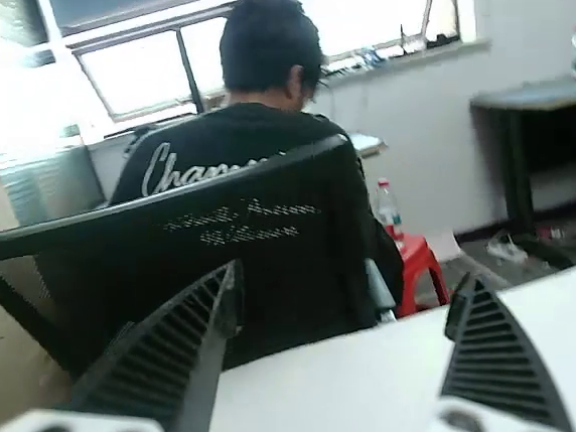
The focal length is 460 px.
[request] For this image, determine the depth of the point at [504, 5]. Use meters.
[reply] About 1.976 m.
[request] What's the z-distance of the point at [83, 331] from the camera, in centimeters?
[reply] About 56.9 cm.
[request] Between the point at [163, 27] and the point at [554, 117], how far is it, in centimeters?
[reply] About 173.1 cm.
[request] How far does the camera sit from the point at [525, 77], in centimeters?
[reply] About 203.1 cm.
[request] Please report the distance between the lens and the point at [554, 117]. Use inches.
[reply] About 77.9 in.
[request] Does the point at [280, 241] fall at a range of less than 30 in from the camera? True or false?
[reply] True.
